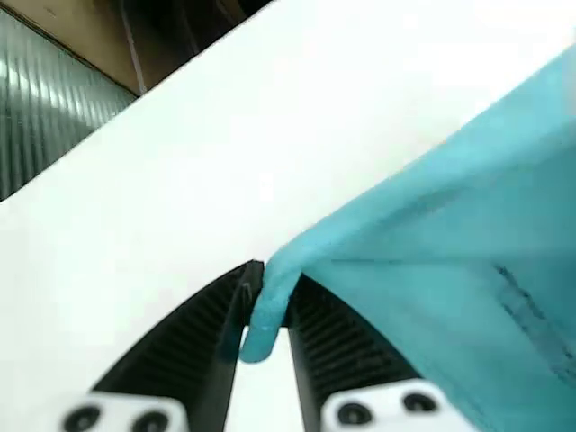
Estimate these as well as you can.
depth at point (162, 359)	9 cm
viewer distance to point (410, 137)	34 cm
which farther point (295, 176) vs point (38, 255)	point (38, 255)
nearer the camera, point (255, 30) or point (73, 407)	point (73, 407)
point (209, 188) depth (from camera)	42 cm
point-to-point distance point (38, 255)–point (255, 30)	39 cm
